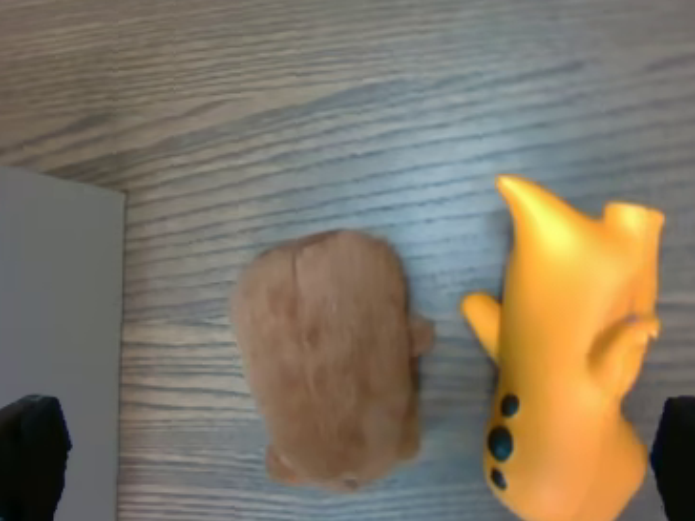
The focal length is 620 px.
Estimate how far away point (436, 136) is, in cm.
32.0
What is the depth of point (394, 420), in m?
0.246
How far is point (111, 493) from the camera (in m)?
0.327
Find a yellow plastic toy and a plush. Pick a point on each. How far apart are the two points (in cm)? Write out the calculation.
Yellow plastic toy: at (568, 333), depth ≈ 24.2 cm
Plush: at (333, 340), depth ≈ 23.5 cm
Difference across the image ≈ 9.2 cm
Depth difference = 24.2 − 23.5 = 0.7 cm
Distance = √(difference across the image² + depth difference²) = √(9.2² + 0.7²) = 9.2 cm
